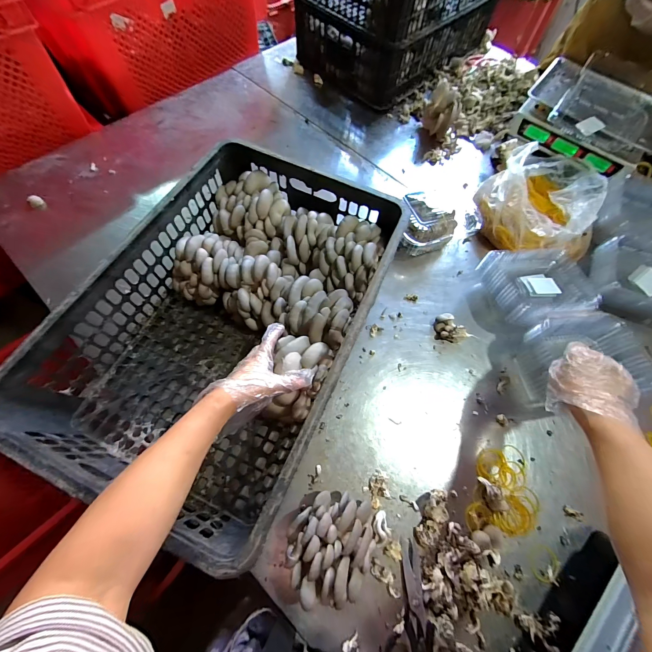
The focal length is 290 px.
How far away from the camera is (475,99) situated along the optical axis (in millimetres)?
836

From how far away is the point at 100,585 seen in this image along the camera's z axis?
23.3 centimetres

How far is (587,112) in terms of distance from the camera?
2.415 ft

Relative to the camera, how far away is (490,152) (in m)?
0.824

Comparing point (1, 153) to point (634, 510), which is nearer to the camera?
point (634, 510)

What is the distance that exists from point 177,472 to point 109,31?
3.396 ft

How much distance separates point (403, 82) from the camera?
0.853 meters

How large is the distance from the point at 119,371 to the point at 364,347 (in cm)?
45.5

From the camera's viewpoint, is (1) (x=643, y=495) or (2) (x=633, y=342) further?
(2) (x=633, y=342)

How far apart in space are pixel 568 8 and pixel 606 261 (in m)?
1.726

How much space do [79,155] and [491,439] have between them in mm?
1121

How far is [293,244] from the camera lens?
55.3cm

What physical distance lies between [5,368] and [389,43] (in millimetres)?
981

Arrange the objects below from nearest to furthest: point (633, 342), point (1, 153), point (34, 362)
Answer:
point (34, 362)
point (633, 342)
point (1, 153)

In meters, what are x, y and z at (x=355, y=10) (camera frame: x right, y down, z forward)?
(0.073, -0.792, 0.739)

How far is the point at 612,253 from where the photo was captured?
0.622m

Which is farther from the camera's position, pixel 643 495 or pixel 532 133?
pixel 532 133

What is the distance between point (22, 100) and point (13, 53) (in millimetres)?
91

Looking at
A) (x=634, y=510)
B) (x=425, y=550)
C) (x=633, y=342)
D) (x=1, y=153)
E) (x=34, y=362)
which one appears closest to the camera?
(x=634, y=510)

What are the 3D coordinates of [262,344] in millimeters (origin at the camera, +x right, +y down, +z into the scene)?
(-99, 29, 461)

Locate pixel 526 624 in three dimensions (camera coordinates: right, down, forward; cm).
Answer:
(28.4, 42.3, 41.8)

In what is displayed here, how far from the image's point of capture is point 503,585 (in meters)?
0.414

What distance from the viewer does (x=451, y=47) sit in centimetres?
92.7
